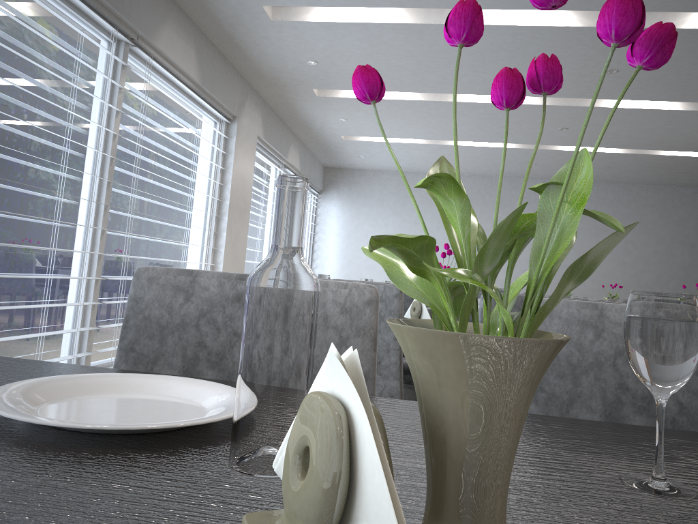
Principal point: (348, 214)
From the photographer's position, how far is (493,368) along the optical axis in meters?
0.26

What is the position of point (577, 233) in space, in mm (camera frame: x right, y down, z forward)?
(3414, 276, 8995)

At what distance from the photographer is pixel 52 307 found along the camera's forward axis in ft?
10.5

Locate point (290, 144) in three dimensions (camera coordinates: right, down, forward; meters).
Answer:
(-0.71, -0.85, 7.34)

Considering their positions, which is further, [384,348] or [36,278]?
[36,278]

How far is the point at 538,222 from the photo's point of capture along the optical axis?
10.6 inches

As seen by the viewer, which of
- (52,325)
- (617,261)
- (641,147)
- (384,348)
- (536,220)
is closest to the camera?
(536,220)

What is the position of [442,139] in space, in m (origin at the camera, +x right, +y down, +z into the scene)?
(1.11, -0.89, 7.19)

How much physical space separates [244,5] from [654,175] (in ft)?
21.3

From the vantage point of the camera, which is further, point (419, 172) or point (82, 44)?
point (419, 172)

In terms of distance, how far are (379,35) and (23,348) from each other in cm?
297

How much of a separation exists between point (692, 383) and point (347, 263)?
28.4 feet

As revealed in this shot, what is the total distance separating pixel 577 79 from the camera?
4.85 meters

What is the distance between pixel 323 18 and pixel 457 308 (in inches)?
160

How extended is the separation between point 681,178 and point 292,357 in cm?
917

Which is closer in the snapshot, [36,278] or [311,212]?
[36,278]

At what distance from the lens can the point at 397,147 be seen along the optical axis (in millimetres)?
7822

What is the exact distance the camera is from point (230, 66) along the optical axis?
512 centimetres

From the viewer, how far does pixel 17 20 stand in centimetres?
265

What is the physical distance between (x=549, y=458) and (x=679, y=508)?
0.11 metres

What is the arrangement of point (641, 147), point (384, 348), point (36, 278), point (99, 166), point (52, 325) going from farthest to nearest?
point (641, 147)
point (99, 166)
point (52, 325)
point (36, 278)
point (384, 348)

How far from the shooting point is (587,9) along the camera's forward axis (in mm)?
3654

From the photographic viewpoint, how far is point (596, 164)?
784 cm
